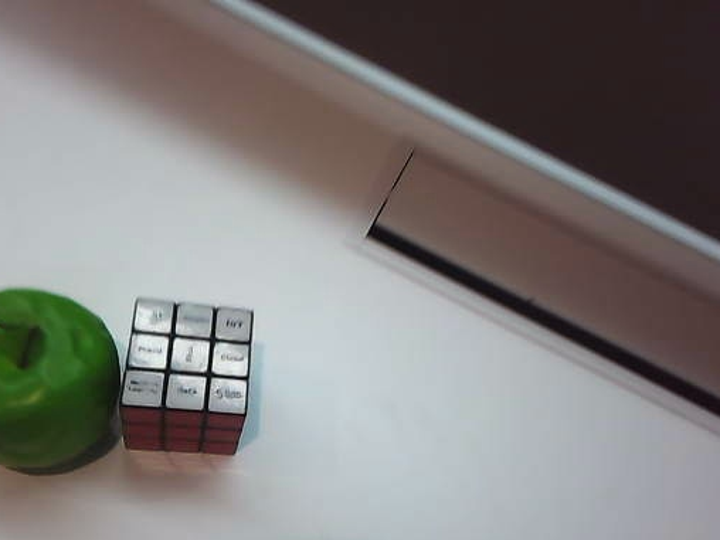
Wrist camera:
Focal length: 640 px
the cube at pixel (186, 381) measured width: 2 in.
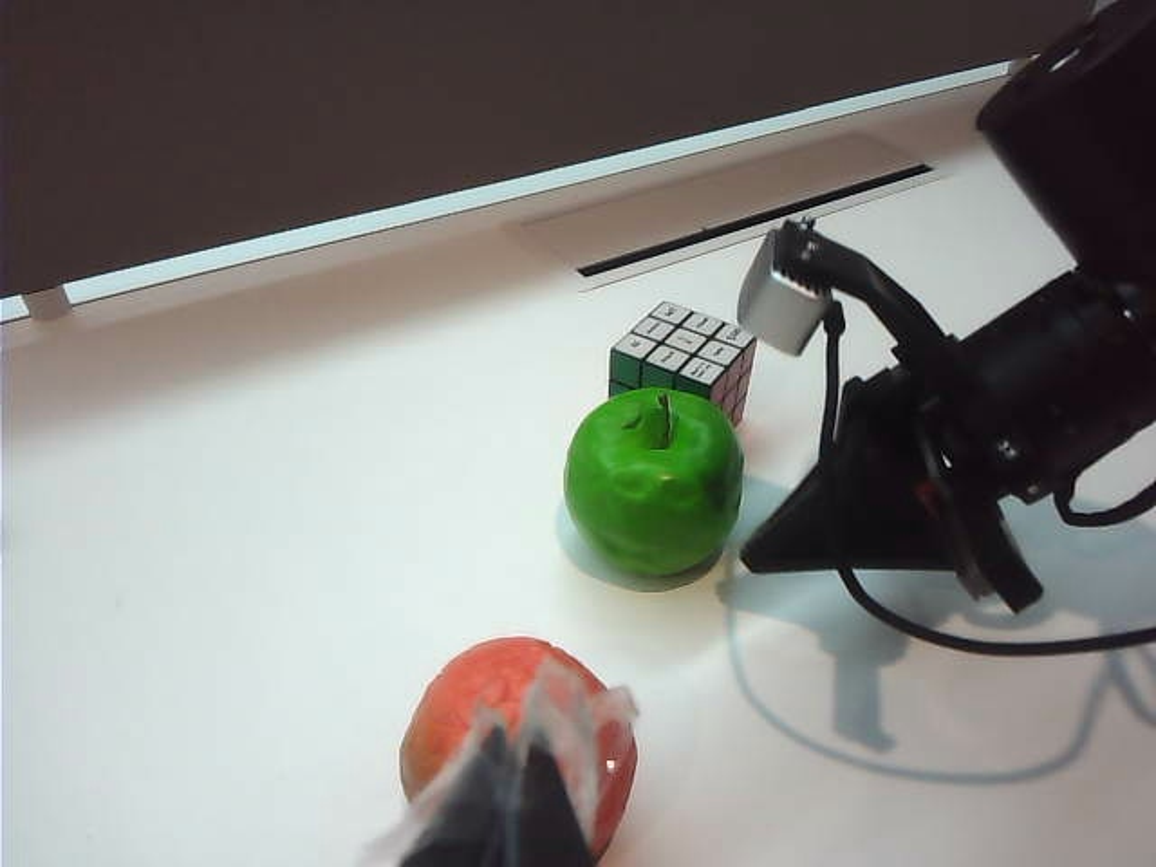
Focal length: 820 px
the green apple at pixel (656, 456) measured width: 3 in.
